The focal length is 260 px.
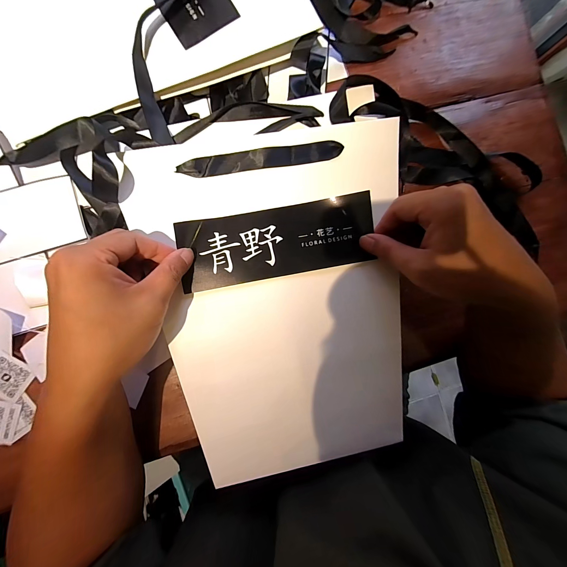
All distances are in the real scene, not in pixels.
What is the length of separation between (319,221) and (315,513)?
0.280 metres

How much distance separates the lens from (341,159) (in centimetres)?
26.4

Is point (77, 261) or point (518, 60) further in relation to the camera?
point (518, 60)

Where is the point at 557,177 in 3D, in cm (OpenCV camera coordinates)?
(37.4, -14.5, 35.1)

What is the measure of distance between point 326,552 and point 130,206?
352mm

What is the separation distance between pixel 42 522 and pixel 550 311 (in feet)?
1.511

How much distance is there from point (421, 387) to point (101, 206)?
1.364m

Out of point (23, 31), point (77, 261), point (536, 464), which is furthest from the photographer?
point (23, 31)

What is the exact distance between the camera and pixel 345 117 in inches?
10.57

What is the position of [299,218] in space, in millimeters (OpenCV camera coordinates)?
(17, -66, 264)

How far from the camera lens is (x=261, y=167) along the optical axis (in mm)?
264

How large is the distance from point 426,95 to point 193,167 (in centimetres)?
32.5

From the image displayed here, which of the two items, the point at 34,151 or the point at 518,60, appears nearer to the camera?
the point at 34,151

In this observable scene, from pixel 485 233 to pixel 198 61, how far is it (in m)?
0.321

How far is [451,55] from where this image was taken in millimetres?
350

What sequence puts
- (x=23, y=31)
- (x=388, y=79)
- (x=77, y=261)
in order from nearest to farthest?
(x=77, y=261)
(x=23, y=31)
(x=388, y=79)

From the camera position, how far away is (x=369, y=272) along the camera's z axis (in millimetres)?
275

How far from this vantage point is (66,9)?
26.2 centimetres

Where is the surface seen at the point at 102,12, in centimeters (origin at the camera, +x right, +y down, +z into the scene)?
(-18.6, -27.7, 26.4)

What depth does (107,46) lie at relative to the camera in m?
0.266

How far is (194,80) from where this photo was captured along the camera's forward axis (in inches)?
10.85

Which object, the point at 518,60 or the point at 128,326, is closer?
the point at 128,326

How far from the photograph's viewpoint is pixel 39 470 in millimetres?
196
